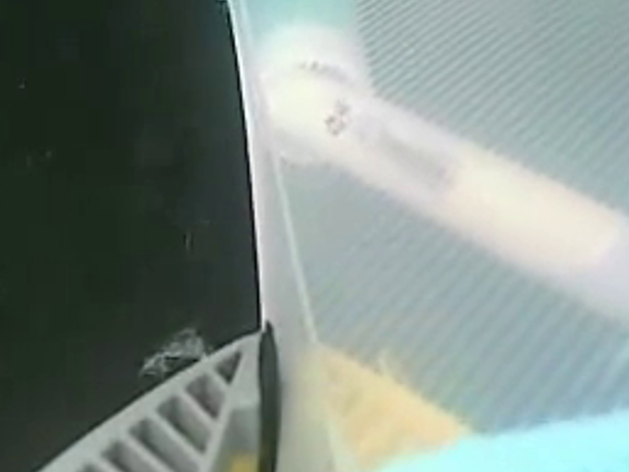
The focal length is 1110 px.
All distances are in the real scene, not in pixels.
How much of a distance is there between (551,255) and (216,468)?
11.5cm

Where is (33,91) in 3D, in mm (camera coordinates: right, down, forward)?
(-67, -35, 272)

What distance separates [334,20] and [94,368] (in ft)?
0.342

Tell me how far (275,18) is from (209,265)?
0.221 feet

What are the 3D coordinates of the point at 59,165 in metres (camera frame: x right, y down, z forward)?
(-0.061, -0.017, 0.273)

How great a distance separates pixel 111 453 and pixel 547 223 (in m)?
0.124

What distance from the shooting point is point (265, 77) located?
0.765 ft

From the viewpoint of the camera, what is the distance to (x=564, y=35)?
0.235 m

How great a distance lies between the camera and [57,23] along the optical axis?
270 mm

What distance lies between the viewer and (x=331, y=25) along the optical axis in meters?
0.236

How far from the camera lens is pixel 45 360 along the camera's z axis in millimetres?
275

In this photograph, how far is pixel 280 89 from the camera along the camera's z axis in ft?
0.759

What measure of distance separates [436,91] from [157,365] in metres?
0.099

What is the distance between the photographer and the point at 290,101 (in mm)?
230

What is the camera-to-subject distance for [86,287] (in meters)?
0.274

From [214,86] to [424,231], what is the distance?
0.080 m

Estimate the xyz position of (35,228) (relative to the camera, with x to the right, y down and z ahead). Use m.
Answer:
(-0.067, -0.002, 0.274)

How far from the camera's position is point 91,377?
276mm
